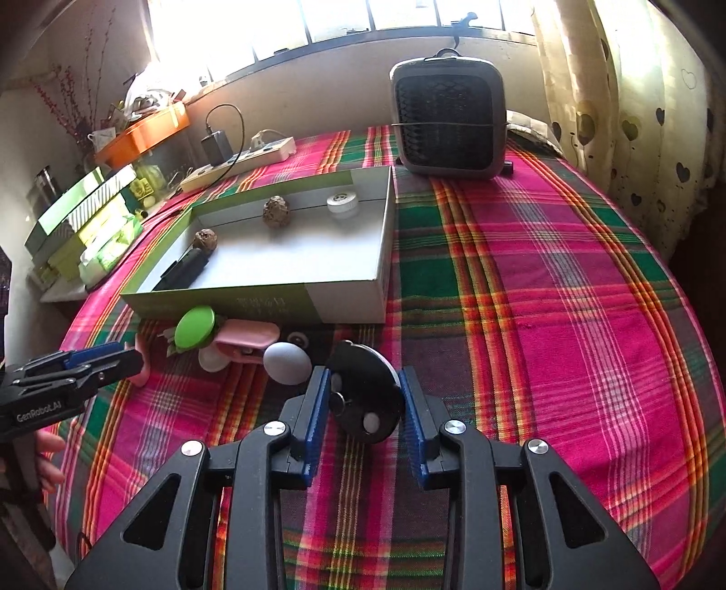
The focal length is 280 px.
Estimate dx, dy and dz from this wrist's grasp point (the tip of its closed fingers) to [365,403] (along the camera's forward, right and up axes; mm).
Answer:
(-27, 1, -1)

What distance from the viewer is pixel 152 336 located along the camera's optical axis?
0.197m

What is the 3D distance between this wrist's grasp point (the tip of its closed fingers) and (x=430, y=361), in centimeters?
3.8

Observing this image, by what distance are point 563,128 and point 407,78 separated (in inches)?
14.10

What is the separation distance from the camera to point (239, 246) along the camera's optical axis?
253 mm

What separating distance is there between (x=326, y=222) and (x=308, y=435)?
0.203 metres

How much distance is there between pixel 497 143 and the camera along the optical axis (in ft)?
0.698

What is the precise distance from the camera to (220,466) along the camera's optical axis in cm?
6.2

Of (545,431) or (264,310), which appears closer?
(545,431)

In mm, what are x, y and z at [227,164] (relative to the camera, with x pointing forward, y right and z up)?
(436, -252, 264)

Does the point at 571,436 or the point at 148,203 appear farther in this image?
the point at 148,203

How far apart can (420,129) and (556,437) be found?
0.276 meters

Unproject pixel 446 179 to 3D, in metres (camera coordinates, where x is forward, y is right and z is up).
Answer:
(0.267, 0.091, 0.133)

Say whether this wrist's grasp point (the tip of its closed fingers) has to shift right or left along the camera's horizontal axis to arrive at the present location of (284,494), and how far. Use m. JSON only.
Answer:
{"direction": "left", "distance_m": 0.037}

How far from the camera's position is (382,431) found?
0.317 feet

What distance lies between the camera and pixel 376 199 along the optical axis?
9.92 inches

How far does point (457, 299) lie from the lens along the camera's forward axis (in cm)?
16.4

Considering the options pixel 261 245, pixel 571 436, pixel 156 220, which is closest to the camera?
pixel 571 436

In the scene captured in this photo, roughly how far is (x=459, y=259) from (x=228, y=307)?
0.160 meters

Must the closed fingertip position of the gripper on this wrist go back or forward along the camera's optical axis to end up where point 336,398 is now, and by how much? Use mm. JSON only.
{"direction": "back", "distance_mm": 21}

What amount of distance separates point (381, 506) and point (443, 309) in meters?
0.113

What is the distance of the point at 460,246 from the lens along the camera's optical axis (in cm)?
19.3

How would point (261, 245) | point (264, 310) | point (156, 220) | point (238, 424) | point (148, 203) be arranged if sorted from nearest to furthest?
point (238, 424), point (264, 310), point (261, 245), point (156, 220), point (148, 203)

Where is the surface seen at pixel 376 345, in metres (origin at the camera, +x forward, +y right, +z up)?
(0.154, 0.009, -0.022)

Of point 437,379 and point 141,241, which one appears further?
point 141,241

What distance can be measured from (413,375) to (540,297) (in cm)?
10.7

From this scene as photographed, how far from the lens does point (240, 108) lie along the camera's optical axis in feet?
1.689
